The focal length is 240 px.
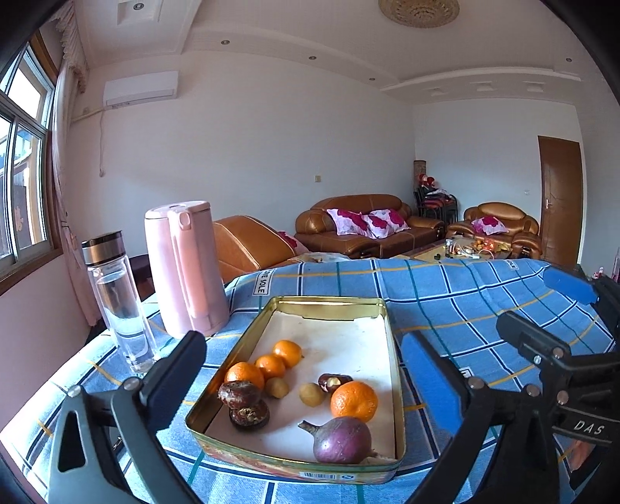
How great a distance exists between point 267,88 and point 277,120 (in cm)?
44.8

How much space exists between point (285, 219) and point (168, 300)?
2.526 m

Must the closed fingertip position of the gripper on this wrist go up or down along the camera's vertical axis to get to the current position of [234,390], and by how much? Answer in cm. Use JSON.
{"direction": "down", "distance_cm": 8.5}

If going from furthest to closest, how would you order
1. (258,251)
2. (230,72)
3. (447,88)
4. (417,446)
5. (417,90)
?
(417,90) → (447,88) → (230,72) → (258,251) → (417,446)

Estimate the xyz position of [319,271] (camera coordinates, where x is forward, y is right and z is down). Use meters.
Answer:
(0.497, 0.035, 0.014)

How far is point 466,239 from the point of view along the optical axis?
209.1cm

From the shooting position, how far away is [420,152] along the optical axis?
3882 mm

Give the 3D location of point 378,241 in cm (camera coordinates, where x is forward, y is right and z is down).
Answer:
(240.8, 79.2, -24.6)

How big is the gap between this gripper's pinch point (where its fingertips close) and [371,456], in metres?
0.135

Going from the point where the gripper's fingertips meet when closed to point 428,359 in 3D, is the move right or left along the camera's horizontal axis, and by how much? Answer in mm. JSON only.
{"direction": "right", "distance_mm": 52}

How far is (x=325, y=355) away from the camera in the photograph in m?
0.321

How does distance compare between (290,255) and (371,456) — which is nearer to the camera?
(371,456)

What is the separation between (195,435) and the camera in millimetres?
155

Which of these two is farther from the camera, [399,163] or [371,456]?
[399,163]

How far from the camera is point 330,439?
148mm

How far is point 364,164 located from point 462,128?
7.216ft

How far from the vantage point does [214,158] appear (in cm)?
219.2

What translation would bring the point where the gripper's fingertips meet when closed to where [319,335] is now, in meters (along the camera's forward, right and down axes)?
(0.237, 0.027, 0.078)

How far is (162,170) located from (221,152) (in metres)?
0.658

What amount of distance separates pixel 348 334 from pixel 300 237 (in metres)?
2.374

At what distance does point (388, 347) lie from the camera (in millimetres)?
307

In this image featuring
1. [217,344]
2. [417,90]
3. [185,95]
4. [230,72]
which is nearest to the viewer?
[217,344]

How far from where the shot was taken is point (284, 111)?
2.463 meters

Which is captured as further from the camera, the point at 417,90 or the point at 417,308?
the point at 417,90

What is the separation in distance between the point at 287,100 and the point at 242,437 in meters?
3.161

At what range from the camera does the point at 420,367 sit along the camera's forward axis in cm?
8.8

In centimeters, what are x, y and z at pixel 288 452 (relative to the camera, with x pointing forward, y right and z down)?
(17.5, -1.4, 17.9)
